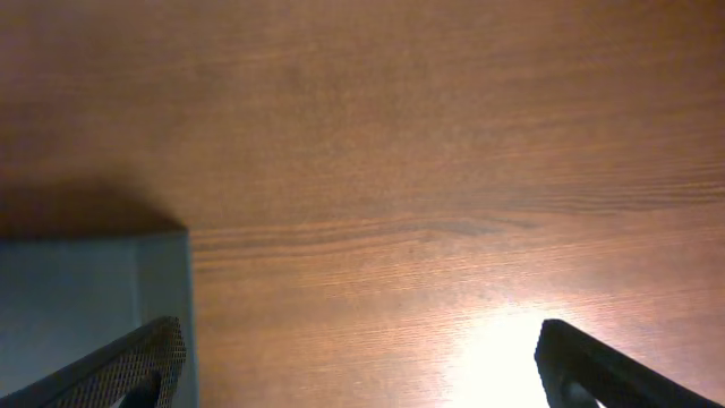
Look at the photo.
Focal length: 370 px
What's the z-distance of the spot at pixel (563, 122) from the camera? It's roughly 32.8 cm from the lens.
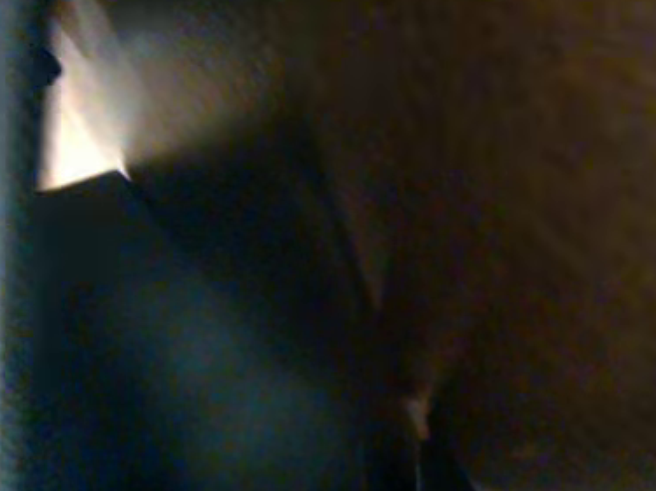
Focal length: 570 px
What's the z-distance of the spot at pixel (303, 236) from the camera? It's roughly 10.2 cm from the lens.
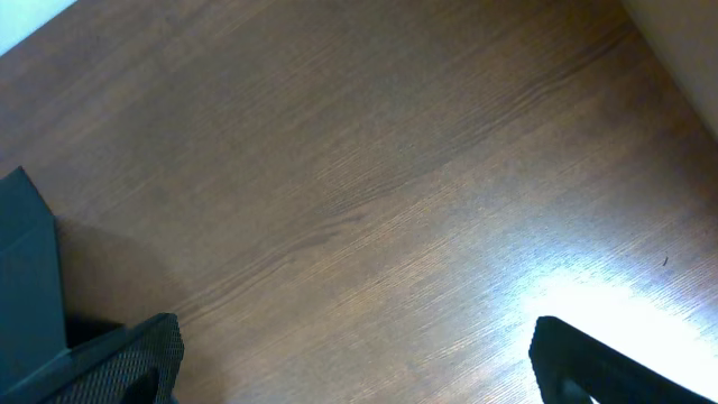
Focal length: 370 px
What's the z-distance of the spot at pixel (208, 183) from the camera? It's roughly 44.4 cm from the lens.
